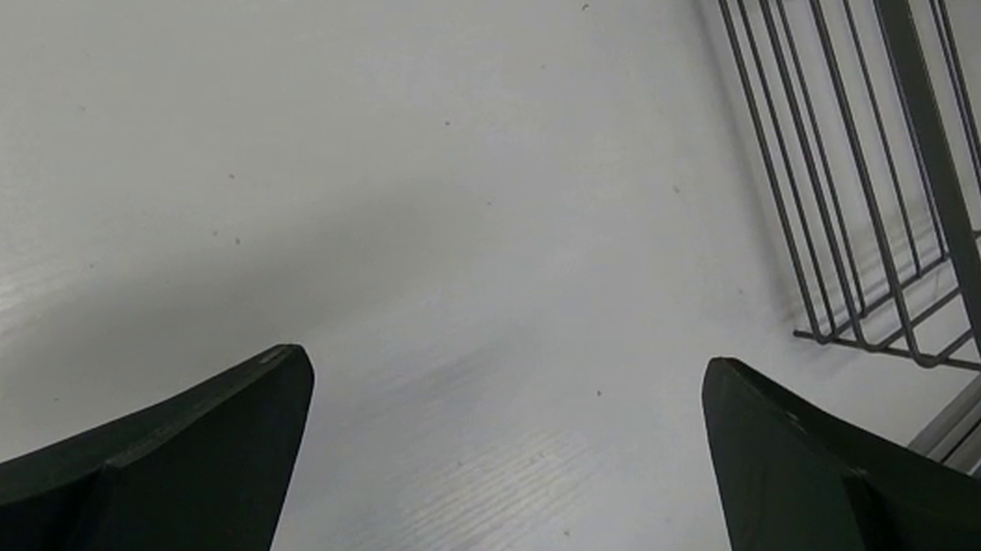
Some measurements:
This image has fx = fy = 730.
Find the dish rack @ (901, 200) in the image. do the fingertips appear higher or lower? lower
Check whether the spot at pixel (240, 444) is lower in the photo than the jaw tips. yes
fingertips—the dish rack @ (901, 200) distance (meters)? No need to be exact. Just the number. 0.38
